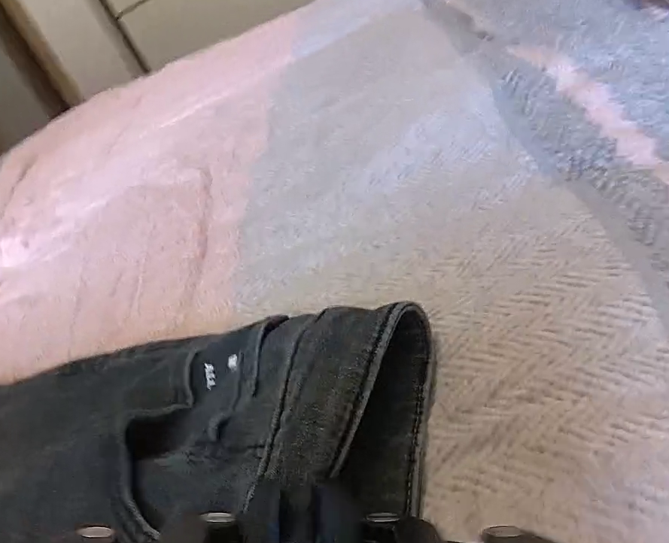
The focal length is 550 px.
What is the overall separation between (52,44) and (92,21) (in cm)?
18.6

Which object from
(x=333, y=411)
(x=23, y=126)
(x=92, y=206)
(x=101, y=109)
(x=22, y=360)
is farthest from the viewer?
(x=23, y=126)

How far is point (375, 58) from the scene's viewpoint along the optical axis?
2.060 ft

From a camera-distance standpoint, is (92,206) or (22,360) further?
(92,206)

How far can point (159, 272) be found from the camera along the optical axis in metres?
0.447

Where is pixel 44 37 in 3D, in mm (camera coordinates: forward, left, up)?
(1745, 1061, 928)

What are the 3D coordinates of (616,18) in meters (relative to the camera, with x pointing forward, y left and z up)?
(0.442, -0.271, 0.252)

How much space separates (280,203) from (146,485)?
27.9 centimetres

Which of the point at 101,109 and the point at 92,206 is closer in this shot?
the point at 92,206

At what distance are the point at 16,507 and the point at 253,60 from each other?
0.774 metres

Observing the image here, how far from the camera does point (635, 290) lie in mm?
224

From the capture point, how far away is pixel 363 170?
431mm

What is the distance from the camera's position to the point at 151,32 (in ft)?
5.954

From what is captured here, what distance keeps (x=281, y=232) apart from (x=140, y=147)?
0.429 meters

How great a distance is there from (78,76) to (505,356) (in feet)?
6.849

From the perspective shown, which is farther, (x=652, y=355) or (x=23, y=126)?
(x=23, y=126)

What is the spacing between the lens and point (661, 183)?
0.274 metres

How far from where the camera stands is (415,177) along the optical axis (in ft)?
1.282

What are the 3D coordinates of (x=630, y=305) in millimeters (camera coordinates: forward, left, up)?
(218, -131, -11)

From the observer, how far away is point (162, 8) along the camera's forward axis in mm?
1767

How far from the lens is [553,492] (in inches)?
6.58

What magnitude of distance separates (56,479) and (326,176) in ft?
1.013

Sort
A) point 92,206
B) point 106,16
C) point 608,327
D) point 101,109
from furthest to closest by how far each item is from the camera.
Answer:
point 106,16
point 101,109
point 92,206
point 608,327
